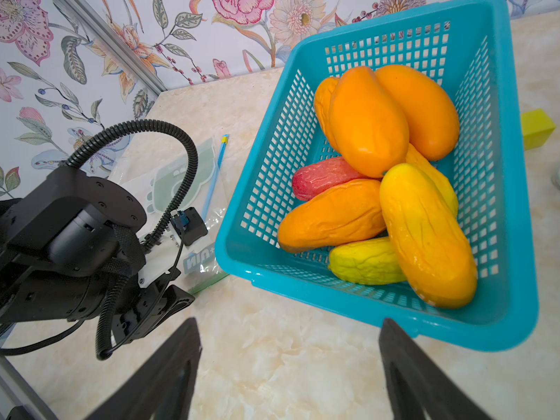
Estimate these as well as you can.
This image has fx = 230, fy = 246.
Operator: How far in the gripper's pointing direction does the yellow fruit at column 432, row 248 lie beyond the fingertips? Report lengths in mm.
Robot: 87 mm
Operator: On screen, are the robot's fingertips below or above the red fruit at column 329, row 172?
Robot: Below
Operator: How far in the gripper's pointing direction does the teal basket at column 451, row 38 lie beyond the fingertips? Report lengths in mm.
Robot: 291 mm
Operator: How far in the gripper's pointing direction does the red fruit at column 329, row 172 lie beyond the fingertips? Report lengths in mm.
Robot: 225 mm
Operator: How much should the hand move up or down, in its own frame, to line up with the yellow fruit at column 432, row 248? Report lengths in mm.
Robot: Down: 25 mm
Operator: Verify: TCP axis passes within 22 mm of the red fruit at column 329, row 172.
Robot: No
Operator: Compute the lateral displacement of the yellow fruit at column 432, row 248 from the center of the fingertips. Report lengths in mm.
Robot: Right: 108 mm
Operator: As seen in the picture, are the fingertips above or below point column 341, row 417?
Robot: Above
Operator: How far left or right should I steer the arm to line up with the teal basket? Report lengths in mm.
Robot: Right: 198 mm
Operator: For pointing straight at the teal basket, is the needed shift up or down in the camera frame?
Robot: Up
